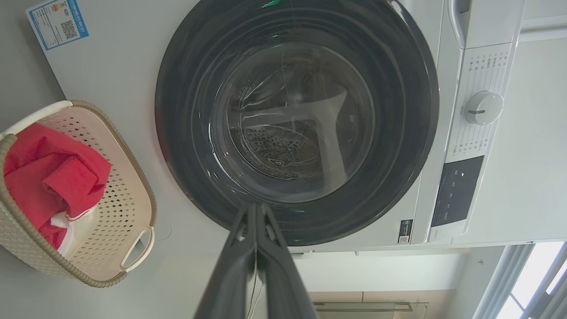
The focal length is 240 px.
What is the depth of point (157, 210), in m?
0.55
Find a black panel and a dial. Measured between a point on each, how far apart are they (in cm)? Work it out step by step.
Black panel: at (457, 190), depth: about 42.8 cm
Dial: at (483, 107), depth: about 35.3 cm
Offset in the image plane: about 13.0 cm
Depth offset = 42.8 - 35.3 = 7.5 cm
Total distance = sqrt(offset in the image plane^2 + depth offset^2) = sqrt(13.0^2 + 7.5^2) = 15.0 cm
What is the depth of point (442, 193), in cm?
43.4
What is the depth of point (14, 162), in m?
0.31
